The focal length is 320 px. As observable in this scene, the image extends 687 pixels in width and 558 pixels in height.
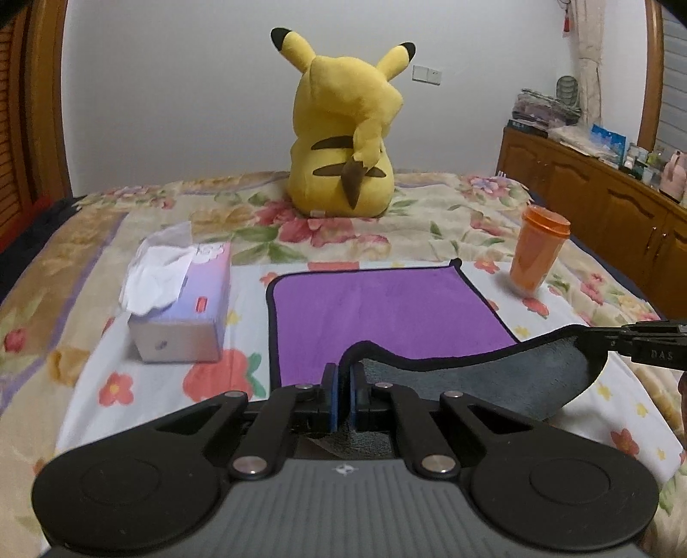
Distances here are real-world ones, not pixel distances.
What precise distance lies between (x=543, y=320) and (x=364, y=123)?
45.7cm

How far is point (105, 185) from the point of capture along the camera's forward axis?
1272 mm

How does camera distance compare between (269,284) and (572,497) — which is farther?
(269,284)

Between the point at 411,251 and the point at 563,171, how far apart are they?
1.31 m

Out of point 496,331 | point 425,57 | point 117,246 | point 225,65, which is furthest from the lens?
point 425,57

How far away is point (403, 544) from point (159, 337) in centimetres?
28.8

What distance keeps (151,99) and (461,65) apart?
1619 mm

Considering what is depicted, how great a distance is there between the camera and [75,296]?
342mm

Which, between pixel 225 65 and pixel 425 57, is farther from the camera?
pixel 425 57

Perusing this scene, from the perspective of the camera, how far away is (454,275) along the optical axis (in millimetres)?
468

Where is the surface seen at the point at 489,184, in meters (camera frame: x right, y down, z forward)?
(0.489, -0.385, 0.971)

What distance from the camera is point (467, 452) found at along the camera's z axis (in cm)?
7.0

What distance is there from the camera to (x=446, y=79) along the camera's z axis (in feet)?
4.52

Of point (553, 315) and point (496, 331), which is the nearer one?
point (496, 331)

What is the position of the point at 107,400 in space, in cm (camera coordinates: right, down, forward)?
(-22.3, 9.7, 22.3)

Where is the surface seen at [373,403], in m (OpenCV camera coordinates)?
(0.009, 0.035, 0.100)

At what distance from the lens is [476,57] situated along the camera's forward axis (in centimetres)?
130.1

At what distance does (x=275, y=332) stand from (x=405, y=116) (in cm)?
157.7

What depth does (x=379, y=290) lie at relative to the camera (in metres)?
0.41

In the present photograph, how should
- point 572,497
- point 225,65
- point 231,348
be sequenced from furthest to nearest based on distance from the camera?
point 225,65 → point 231,348 → point 572,497

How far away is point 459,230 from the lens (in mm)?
663

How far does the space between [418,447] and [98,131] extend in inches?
73.40

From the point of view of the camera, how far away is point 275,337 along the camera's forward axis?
1.065 feet
